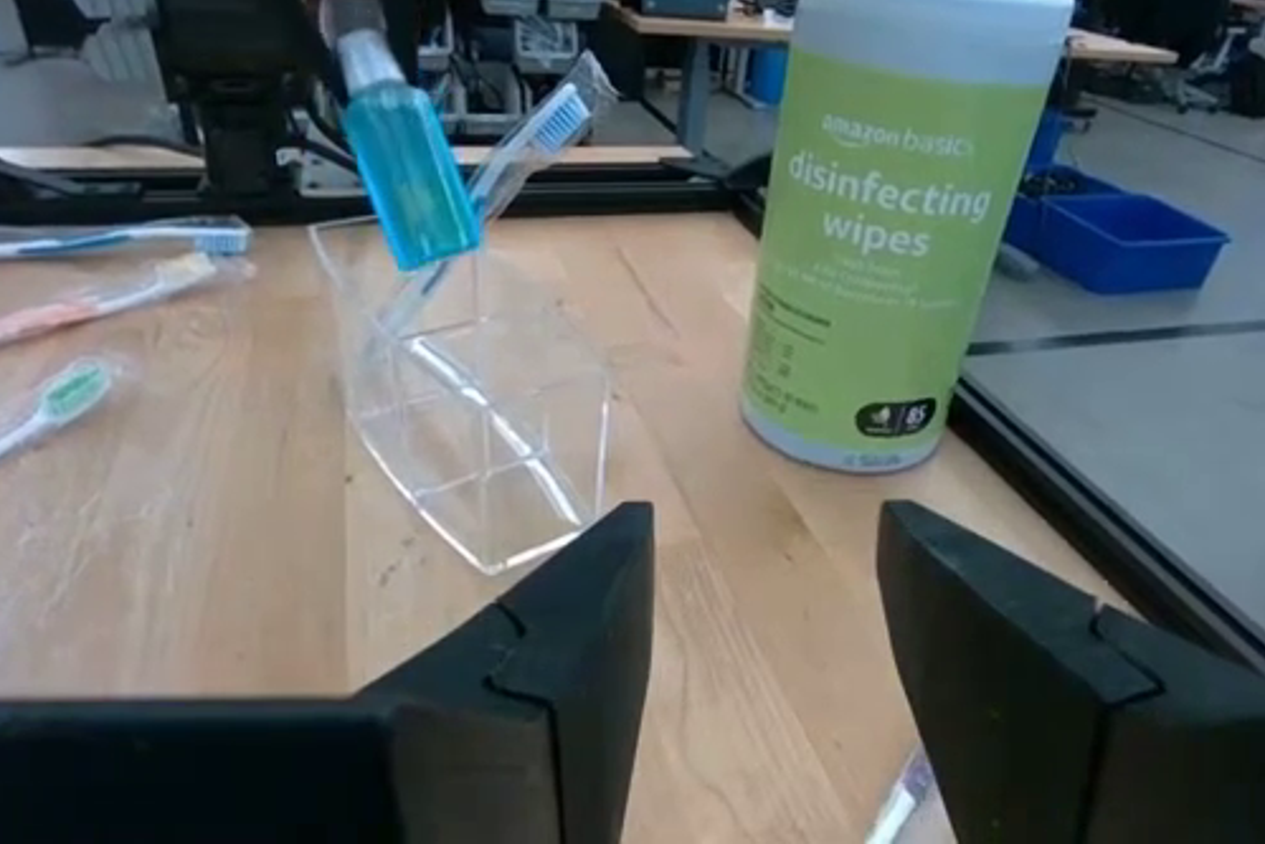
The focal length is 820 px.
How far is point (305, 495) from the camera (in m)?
0.342
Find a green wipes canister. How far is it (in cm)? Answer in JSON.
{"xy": [926, 46], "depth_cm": 28.9}
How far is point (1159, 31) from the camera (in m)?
4.034
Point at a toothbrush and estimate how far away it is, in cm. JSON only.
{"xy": [69, 396], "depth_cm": 36.3}
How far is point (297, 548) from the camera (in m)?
0.316
